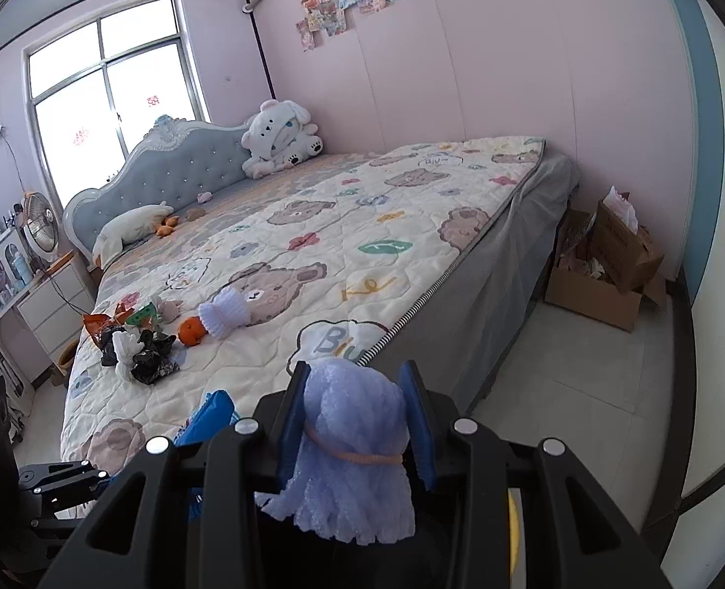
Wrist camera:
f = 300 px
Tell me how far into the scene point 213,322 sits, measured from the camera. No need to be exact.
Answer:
About 418 mm.
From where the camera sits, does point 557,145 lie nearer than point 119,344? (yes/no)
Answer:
No.
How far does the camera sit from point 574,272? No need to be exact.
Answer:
About 1027 mm.
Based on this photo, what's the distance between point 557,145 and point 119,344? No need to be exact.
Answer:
About 1657 mm.
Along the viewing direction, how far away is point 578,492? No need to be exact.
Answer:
About 45 mm.
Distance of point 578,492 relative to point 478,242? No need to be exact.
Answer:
About 559 mm.
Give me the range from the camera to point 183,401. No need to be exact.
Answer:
About 331 mm.
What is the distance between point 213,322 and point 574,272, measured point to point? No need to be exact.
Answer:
About 1263 mm.
